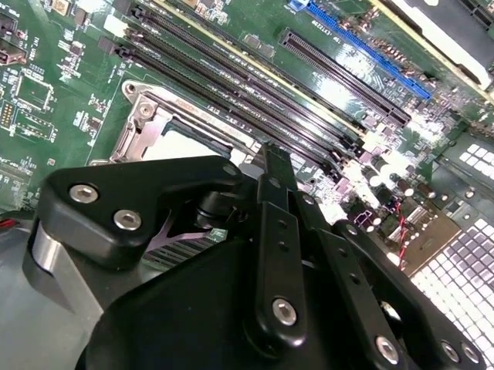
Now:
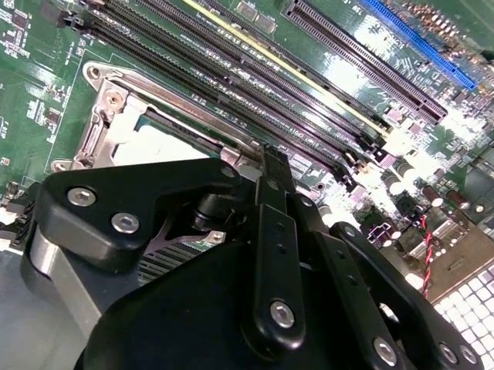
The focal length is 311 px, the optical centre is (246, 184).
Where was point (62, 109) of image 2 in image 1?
[102, 118]
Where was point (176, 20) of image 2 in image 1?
[198, 48]
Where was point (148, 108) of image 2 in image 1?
[173, 117]
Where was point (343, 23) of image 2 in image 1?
[326, 50]
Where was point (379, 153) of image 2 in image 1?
[359, 151]
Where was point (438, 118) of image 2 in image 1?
[404, 122]
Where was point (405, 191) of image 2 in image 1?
[383, 184]
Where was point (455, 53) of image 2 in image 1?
[409, 72]
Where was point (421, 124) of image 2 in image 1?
[392, 128]
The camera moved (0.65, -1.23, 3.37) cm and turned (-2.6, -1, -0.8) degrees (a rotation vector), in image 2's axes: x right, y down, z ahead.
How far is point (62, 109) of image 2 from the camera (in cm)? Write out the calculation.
Match in image 1: (102, 118)
Lens distortion: small
Corrected for the turn = (102, 118) rotated by (2.6, 1, 0.8) degrees = (108, 102)
Shift in x = 108 - 62 = 46 px
Pixels from centre = 108 - 246 = -138 px
Depth = (focal length × move right - pixels from centre × move ahead) / shift = (311 × 0.65 - (-138) × 3.37) / 46 = (202.15 - (-465.06)) / 46 = 667.21 / 46 = 14.5 cm
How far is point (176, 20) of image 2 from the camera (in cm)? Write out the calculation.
Match in image 1: (198, 48)
Lens distortion: small
Corrected for the turn = (198, 48) rotated by (2.6, 1, 0.8) degrees = (205, 31)
Shift in x = 205 - 176 = 29 px
Pixels from centre = 205 - 246 = -41 px
Depth = (focal length × move right - pixels from centre × move ahead) / shift = (311 × 0.65 - (-41) × 3.37) / 29 = (202.15 - (-138.17)) / 29 = 340.32 / 29 = 11.7 cm
